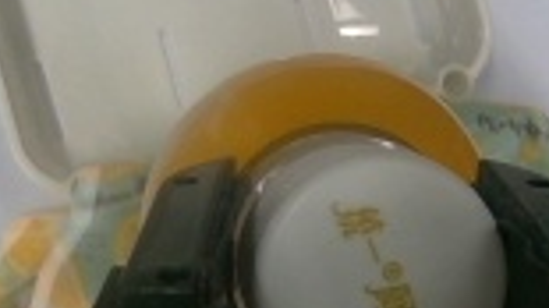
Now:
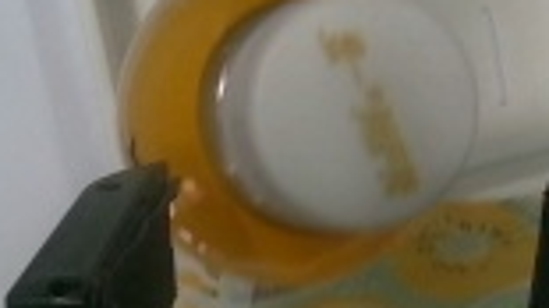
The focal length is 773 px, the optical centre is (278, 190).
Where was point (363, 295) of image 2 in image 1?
hidden
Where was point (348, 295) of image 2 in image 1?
hidden
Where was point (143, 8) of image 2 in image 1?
[28, 7]
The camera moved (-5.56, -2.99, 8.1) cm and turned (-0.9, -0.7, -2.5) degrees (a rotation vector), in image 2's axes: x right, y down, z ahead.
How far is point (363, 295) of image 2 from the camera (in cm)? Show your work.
Same point in image 1: hidden, so can't triangulate
Depth: about 20.1 cm
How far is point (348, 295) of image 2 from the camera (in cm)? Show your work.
Same point in image 1: hidden, so can't triangulate
Depth: about 20.1 cm
